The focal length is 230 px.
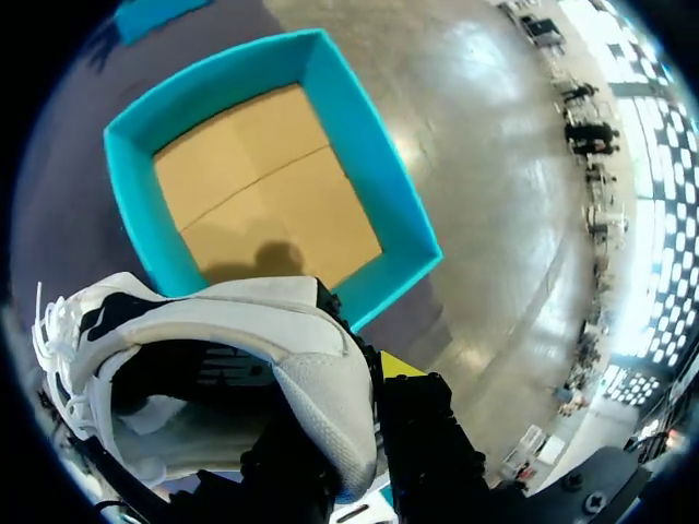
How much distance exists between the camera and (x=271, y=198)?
0.314 m

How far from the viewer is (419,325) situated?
1.586ft

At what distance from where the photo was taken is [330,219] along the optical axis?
0.359 metres

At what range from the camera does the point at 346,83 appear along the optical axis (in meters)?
0.215

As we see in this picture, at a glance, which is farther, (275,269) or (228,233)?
(275,269)

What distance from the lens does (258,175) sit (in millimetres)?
299

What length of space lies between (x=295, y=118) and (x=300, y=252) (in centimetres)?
22.4

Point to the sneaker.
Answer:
(218,328)

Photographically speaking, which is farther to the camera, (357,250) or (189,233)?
(357,250)

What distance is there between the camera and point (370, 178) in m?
0.306

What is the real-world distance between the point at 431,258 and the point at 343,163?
20.3cm

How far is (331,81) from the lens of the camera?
0.232 m

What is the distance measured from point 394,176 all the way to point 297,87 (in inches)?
9.87

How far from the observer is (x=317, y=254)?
1.170ft

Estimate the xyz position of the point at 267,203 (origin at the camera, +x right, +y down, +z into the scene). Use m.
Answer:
(-0.146, -0.097, 0.312)

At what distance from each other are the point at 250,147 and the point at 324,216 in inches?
6.54

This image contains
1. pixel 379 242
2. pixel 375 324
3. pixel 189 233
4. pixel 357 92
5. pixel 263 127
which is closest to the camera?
pixel 357 92

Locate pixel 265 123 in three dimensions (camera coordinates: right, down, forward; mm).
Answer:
(-156, -229, 287)
